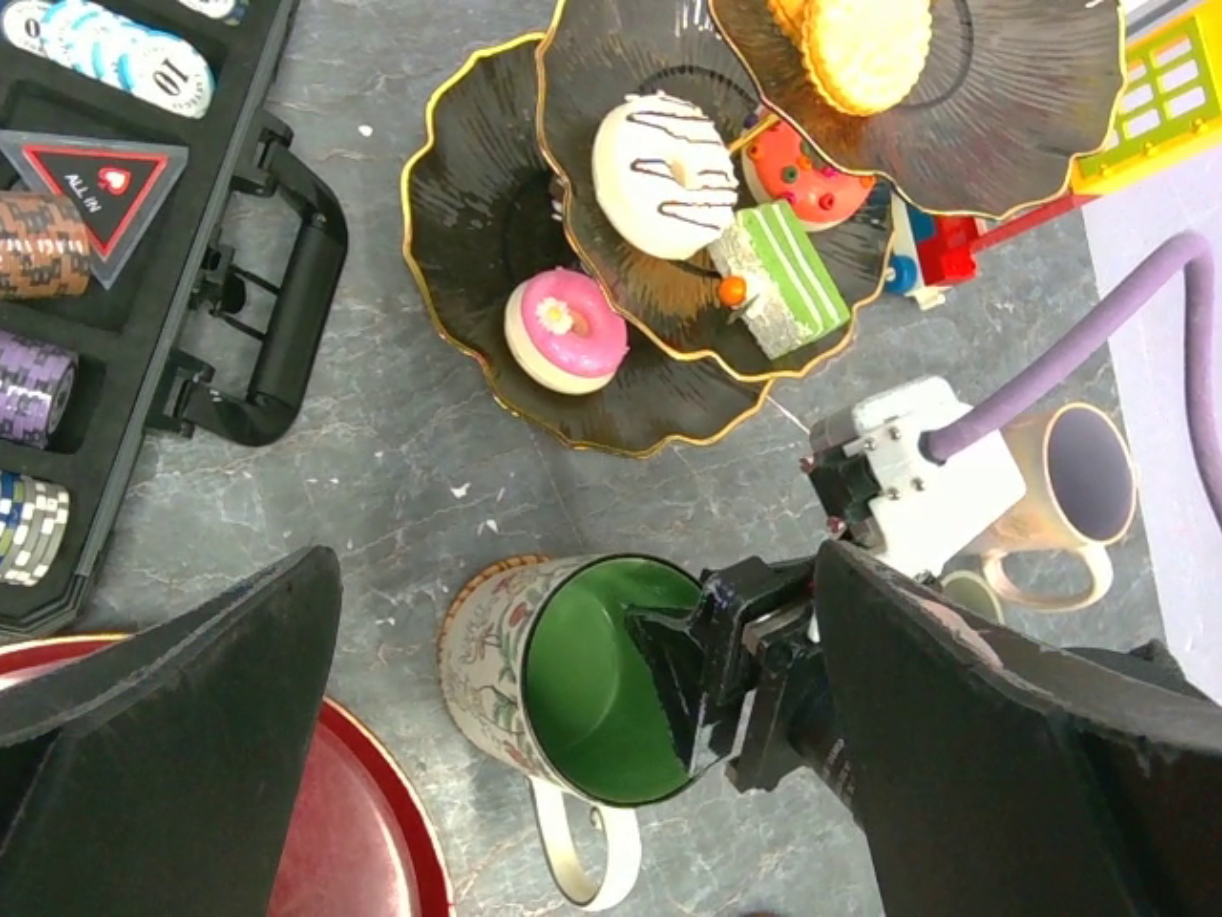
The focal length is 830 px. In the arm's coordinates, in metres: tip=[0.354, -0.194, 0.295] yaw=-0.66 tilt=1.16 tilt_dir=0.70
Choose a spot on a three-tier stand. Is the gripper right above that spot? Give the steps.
Three-tier stand: at (506, 211)
Going straight down, the gripper lands at: (325, 621)
Offset right in the picture ≈ 0.081 m
Offset up in the picture ≈ 0.227 m
Picture right, in the arm's axes = (cos(yaw), sin(yaw)) = (cos(-0.66), sin(-0.66)) = (0.790, -0.613)
Picture up, in the arm's axes = (-sin(yaw), cos(yaw)) = (0.613, 0.790)
Move = offset right × picture right + offset up × picture up = 0.081 × (0.790, -0.613) + 0.227 × (0.613, 0.790) = (0.203, 0.130) m
Goal = tip + move = (0.354, -0.194) + (0.203, 0.130) = (0.557, -0.064) m
Distance to move = √(0.203² + 0.130²) = 0.241 m
Lined up (within 0.02 m)? 0.241 ≥ 0.02, so no
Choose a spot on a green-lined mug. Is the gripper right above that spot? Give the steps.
Green-lined mug: at (585, 669)
Going straight down, the gripper lands at: (325, 621)
Offset right in the picture ≈ 0.129 m
Offset up in the picture ≈ -0.024 m
Picture right, in the arm's axes = (cos(yaw), sin(yaw)) = (cos(-0.66), sin(-0.66)) = (0.790, -0.613)
Picture up, in the arm's axes = (-sin(yaw), cos(yaw)) = (0.613, 0.790)
Move = offset right × picture right + offset up × picture up = 0.129 × (0.790, -0.613) + (-0.024) × (0.613, 0.790) = (0.087, -0.098) m
Goal = tip + move = (0.354, -0.194) + (0.087, -0.098) = (0.441, -0.292) m
Distance to move = √(0.087² + (-0.098)²) = 0.131 m
Lined up (within 0.02 m)? 0.131 ≥ 0.02, so no
